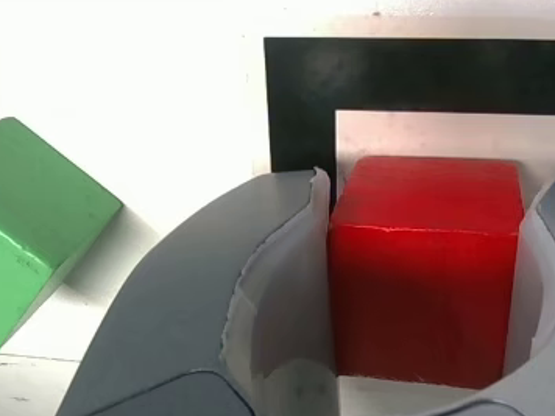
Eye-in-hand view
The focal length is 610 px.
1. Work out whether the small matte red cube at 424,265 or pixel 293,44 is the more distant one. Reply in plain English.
Farther: pixel 293,44
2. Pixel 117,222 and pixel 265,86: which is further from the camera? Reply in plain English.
It would be pixel 117,222.
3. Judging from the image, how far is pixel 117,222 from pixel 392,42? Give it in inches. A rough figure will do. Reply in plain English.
Best guess: 4 inches.
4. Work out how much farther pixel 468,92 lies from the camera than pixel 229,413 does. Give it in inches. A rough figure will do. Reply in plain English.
Estimated 3 inches.
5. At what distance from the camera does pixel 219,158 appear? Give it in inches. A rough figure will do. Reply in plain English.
Estimated at 7 inches.
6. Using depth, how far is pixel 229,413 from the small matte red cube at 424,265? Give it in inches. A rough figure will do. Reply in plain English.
Somewhere around 2 inches.
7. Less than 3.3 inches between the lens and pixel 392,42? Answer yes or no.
no
